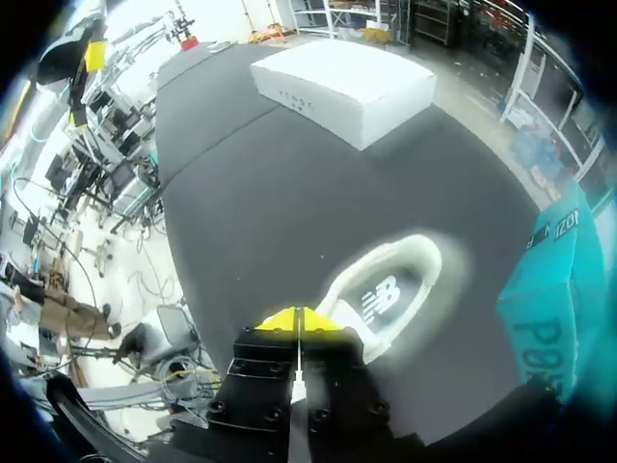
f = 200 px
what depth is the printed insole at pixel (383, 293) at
206 millimeters
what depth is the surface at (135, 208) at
1396 millimeters
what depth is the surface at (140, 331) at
701 millimeters
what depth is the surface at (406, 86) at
261 millimeters
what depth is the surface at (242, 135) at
414 millimeters
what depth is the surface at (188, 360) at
792 millimeters
